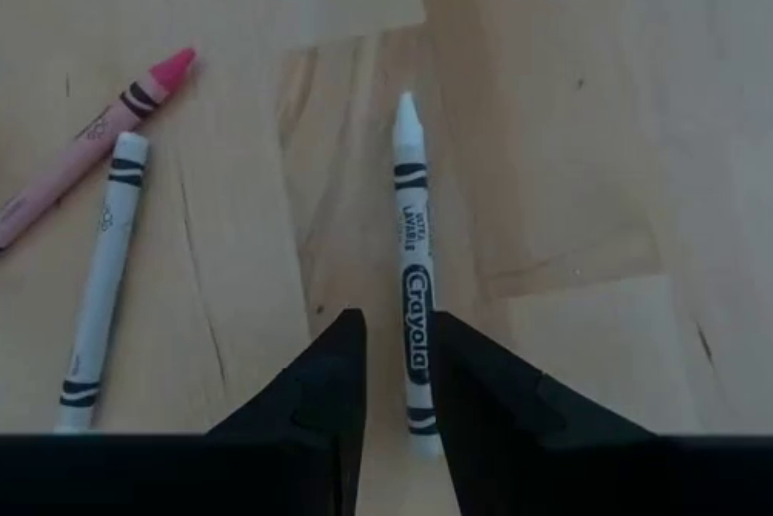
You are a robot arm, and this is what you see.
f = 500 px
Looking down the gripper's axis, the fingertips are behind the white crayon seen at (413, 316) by 16 mm.
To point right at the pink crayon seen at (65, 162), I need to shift 92 mm left and 27 mm up.
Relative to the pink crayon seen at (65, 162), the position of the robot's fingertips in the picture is lower.
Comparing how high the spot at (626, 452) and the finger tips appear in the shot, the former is lower.
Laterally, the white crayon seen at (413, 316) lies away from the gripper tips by 5 mm right.
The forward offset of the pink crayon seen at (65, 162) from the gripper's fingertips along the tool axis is 44 mm.
